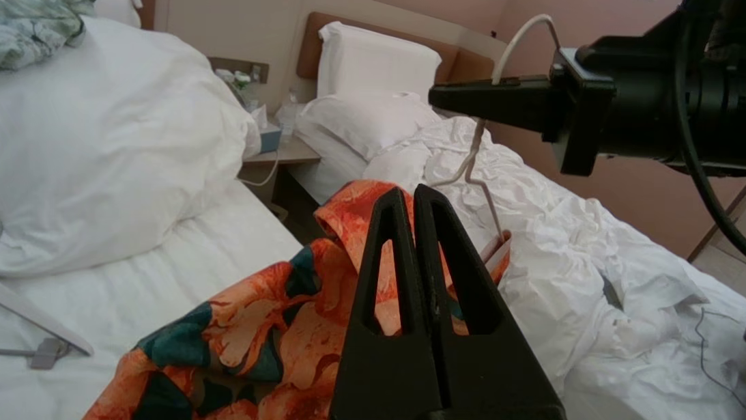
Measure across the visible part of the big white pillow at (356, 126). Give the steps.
Physical size ≈ 56.0 cm
Edges: (297, 126), (424, 126)
Size in the image = 424 - 297 = 127 px
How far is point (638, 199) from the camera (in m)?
2.561
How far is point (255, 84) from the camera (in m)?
1.989
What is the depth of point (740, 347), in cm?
130.2
